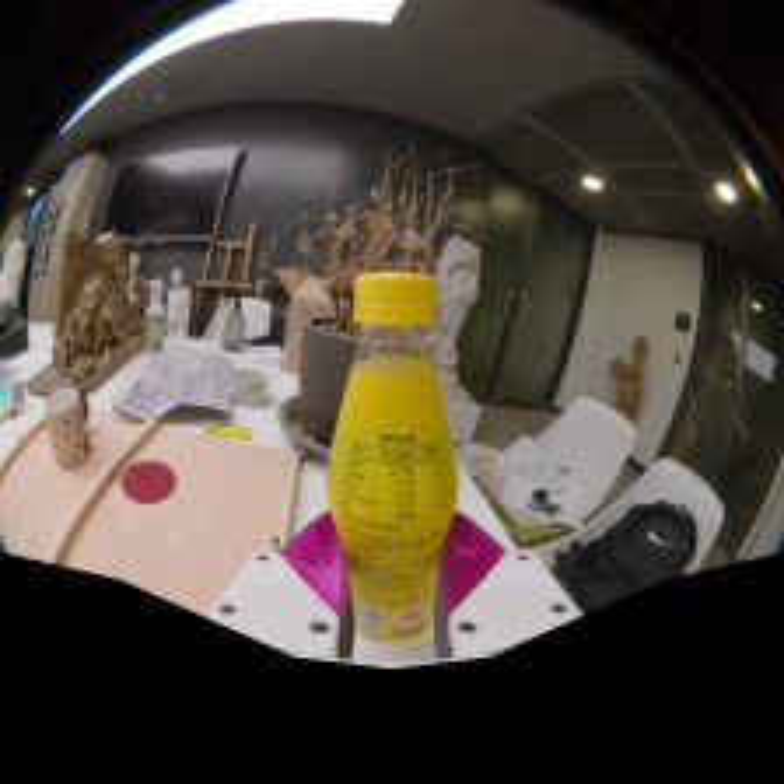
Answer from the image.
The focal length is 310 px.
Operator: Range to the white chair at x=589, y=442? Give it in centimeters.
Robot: The white chair at x=589, y=442 appears at a camera distance of 103.1 centimetres.
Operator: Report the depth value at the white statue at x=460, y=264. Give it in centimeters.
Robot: Seen from the camera, the white statue at x=460, y=264 lies at a depth of 210.0 centimetres.
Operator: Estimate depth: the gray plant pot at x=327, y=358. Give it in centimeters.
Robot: Measured from the camera, the gray plant pot at x=327, y=358 is 44.1 centimetres away.
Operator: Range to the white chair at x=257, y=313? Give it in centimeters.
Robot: The depth of the white chair at x=257, y=313 is 166.4 centimetres.
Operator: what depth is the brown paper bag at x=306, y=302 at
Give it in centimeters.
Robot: The range from the camera to the brown paper bag at x=306, y=302 is 77.4 centimetres.
